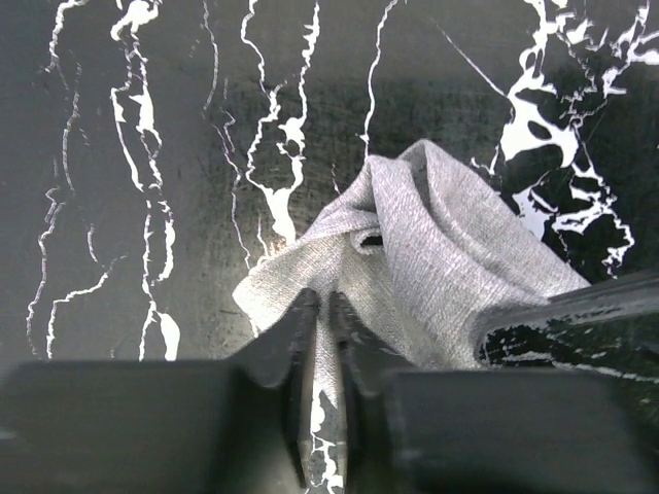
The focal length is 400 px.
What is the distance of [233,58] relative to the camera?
161 millimetres

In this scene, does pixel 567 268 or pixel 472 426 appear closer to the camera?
pixel 472 426

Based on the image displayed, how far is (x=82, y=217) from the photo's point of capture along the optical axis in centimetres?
18.2

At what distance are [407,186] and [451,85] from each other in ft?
0.170

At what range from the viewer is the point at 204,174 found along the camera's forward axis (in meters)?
0.170

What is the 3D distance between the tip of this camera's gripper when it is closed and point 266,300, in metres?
0.023

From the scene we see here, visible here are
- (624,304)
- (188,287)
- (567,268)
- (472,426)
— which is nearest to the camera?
(472,426)

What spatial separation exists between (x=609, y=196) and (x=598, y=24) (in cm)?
6.1

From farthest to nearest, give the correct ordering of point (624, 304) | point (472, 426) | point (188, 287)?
point (188, 287), point (624, 304), point (472, 426)

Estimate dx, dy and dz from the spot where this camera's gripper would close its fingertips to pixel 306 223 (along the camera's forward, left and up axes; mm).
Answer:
(18, 8, 30)

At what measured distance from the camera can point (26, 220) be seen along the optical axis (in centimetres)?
18.6

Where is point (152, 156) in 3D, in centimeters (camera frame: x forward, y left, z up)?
(17.3, 7.7, 4.1)

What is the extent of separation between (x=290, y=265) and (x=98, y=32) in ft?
0.426

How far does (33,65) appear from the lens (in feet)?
0.571

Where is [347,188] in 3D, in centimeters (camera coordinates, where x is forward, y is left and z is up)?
(16.3, -0.7, 2.5)

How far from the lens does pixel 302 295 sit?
13.9cm

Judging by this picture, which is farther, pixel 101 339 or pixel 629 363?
pixel 101 339

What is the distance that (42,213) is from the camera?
185 mm

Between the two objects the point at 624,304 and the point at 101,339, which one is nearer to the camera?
the point at 624,304

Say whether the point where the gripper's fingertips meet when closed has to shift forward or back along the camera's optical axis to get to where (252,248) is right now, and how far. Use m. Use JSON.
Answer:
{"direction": "forward", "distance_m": 0.023}

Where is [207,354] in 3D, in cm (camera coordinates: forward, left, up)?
(18.3, 5.6, -4.7)

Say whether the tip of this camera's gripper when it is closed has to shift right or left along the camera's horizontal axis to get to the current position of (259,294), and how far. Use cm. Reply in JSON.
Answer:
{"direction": "left", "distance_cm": 2.5}

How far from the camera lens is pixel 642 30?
13.9cm

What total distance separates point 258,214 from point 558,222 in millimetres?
119

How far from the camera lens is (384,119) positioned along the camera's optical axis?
0.514ft

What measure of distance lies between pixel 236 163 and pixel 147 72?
54 mm

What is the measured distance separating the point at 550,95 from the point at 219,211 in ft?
0.450
